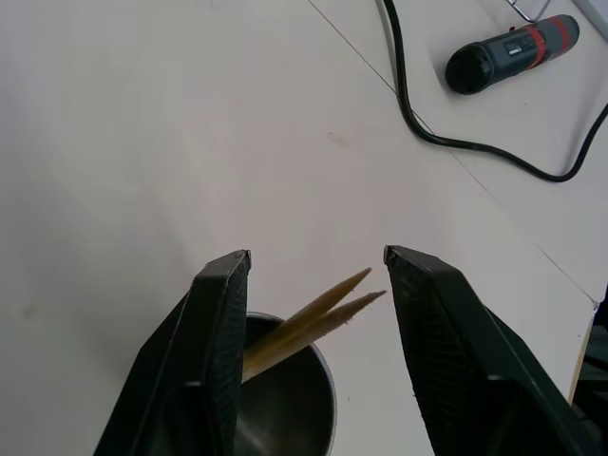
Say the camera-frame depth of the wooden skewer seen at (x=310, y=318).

About 142 mm.

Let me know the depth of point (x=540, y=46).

The camera is 292 mm from point (x=540, y=46).

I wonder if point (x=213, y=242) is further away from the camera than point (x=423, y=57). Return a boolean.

false

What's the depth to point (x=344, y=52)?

261 mm.

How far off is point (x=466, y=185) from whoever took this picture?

Estimated at 279 mm.

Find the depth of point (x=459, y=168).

280 mm, roughly.

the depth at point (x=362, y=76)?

Approximately 262 mm.

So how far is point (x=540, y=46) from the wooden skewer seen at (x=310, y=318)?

About 300 mm apart.

